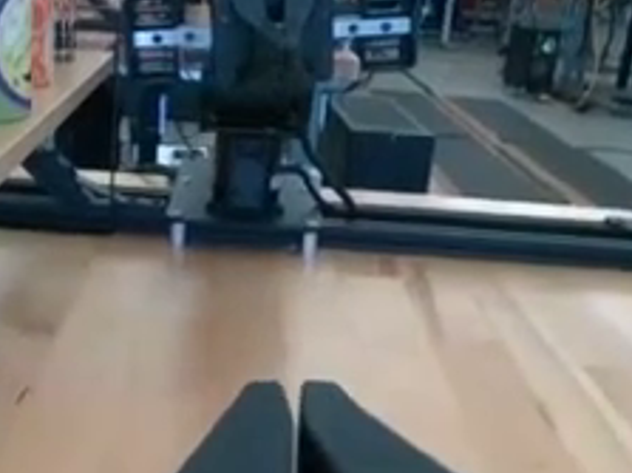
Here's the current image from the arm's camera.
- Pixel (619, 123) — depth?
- 201.9 in.
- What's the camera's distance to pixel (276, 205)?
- 31.0 in.
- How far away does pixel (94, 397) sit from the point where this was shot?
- 19.1 in.
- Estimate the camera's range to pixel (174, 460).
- 17.2 in.
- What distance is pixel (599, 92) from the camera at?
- 202.0 in.
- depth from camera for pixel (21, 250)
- 27.2 in.
